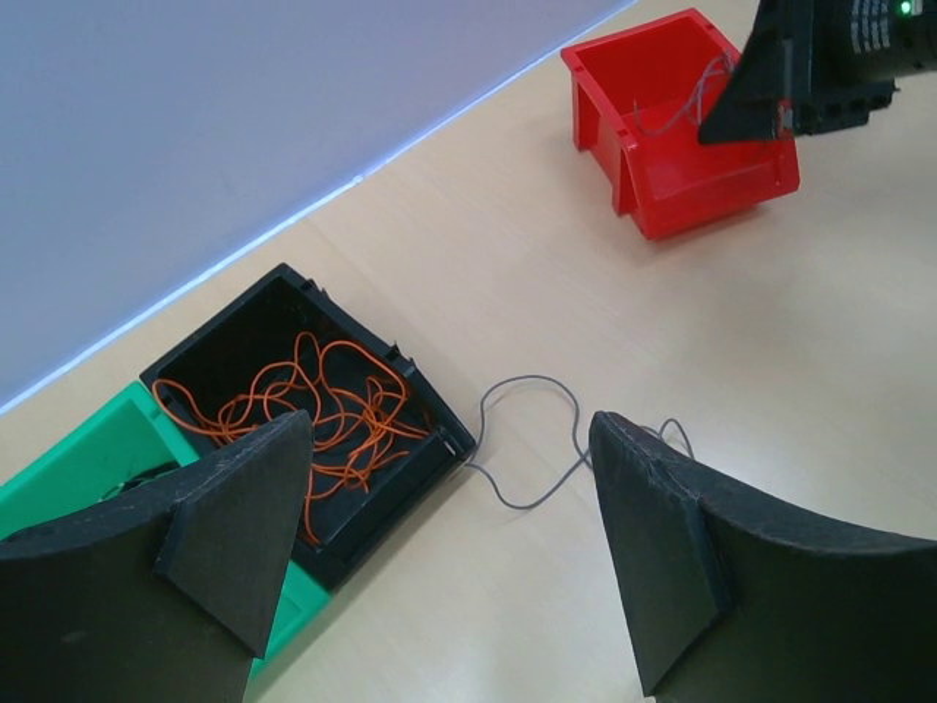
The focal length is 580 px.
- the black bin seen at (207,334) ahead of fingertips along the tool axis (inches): 6.5
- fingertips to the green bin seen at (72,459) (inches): 12.4
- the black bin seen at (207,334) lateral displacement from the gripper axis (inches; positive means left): +6.5
